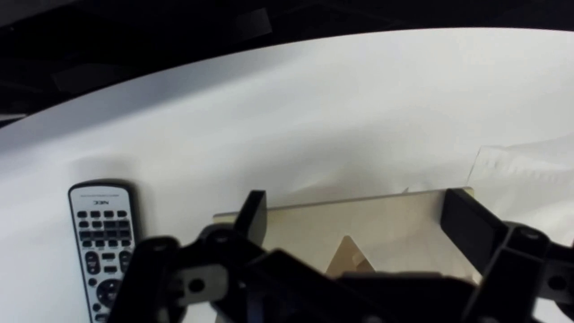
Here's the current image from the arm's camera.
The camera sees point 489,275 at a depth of 87 mm.
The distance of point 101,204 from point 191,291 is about 194 mm.
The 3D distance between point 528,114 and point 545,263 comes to 230 mm.
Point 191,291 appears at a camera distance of 110 mm.
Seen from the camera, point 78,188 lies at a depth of 260 mm.
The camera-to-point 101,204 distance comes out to 264 mm.
